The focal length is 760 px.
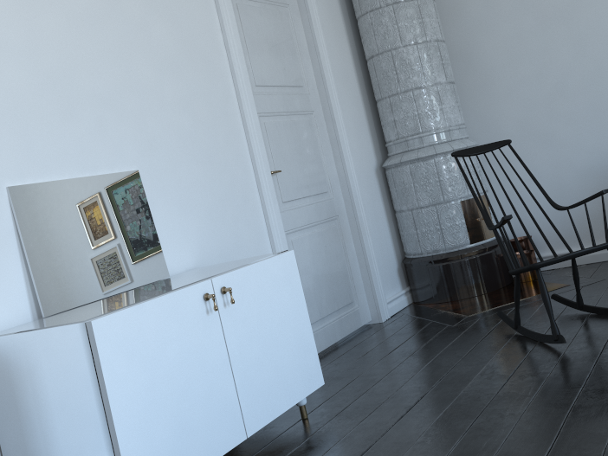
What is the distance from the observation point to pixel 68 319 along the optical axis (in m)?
5.62

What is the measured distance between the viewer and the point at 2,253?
2.85m

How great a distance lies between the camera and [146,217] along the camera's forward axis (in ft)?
11.3

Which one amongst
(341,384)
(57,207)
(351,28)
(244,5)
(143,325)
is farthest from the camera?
(351,28)

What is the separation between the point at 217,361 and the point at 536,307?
7.60 ft

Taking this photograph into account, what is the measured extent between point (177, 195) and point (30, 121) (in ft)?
2.79

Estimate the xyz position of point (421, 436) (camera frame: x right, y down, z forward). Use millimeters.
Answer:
(431, 759, 2849)

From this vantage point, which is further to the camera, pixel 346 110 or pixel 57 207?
pixel 346 110

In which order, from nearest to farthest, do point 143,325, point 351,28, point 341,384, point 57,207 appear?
point 143,325 → point 57,207 → point 341,384 → point 351,28

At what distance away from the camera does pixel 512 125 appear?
18.3 ft

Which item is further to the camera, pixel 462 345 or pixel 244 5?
pixel 244 5

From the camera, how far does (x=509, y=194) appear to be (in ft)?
18.6

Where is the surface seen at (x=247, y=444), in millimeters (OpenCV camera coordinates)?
(-232, 896, 3290)

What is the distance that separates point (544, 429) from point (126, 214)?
1902mm

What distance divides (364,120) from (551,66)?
142 cm

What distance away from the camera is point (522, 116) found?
554 centimetres

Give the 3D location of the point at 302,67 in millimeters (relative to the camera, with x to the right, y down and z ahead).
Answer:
(-9, -1072, 5039)

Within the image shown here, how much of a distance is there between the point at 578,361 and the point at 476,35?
3.11 metres

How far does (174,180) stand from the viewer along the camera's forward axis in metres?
3.70

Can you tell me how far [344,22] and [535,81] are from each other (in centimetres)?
148

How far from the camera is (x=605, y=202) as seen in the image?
5.34 metres

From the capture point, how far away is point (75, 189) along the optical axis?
3164 mm
